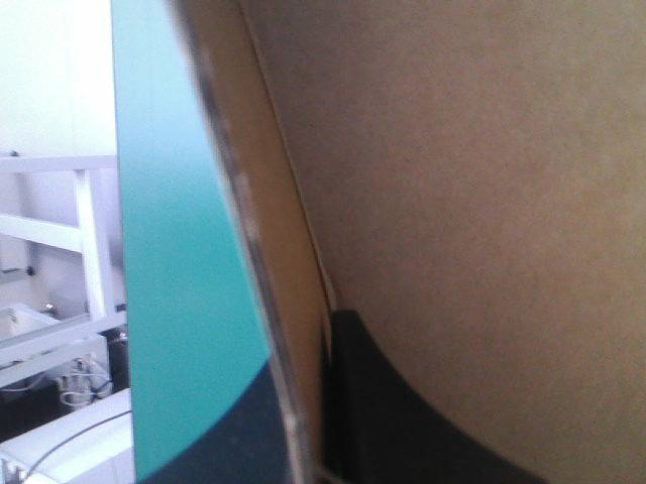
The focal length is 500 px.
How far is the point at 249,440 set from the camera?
0.068 meters

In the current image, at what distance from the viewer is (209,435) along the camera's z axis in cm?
7.0

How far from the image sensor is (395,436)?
0.068 metres

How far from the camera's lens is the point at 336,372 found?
0.098 meters

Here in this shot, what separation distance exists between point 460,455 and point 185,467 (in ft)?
0.112

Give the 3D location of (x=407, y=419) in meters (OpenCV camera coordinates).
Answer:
(0.013, 0.029, 0.073)

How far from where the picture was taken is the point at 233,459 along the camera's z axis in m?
0.064

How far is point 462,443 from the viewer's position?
0.220ft

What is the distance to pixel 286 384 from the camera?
84 millimetres

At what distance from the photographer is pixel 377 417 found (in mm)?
73

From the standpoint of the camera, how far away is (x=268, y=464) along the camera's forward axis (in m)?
0.062

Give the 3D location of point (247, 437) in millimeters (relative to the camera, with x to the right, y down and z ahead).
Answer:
(-10, 30, 69)

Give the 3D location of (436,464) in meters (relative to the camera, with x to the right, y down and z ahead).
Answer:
(0.014, 0.030, 0.061)
